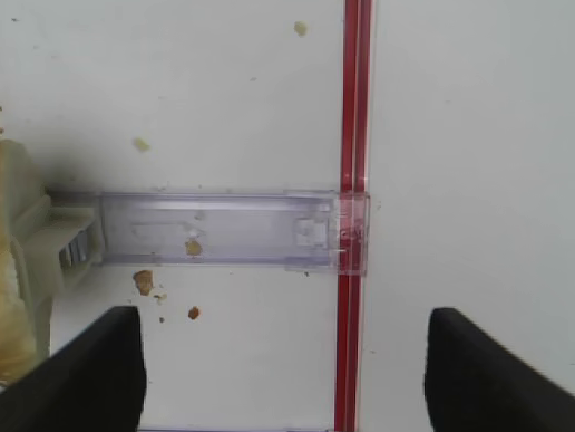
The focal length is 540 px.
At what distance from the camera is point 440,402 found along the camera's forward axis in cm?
11.1

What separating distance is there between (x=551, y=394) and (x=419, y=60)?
0.514 ft

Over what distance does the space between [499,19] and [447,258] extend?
3.98 inches

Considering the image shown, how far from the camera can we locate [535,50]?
21.0 cm

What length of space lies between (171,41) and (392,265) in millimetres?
134

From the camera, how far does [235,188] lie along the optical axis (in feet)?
0.773

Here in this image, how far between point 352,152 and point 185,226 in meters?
0.081

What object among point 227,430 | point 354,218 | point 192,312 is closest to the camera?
point 354,218

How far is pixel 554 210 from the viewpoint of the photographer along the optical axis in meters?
0.233

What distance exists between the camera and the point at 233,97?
0.726 feet

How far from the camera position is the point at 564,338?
0.841 feet

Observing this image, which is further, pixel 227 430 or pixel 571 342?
pixel 227 430

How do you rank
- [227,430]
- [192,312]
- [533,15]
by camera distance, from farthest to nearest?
1. [227,430]
2. [192,312]
3. [533,15]

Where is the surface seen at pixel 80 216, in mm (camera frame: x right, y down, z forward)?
(-88, 0, 232)

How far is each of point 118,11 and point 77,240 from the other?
92 mm

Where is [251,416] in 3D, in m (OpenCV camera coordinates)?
(-0.018, 0.102, 0.281)

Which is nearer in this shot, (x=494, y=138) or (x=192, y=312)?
(x=494, y=138)

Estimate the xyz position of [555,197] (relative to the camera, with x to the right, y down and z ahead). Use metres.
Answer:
(0.113, -0.008, 0.231)

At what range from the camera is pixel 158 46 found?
21.5 centimetres

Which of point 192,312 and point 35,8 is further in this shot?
point 192,312

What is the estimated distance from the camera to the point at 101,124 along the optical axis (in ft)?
0.748

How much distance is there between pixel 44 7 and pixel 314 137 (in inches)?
4.64

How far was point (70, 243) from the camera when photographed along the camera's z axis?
21.4 cm
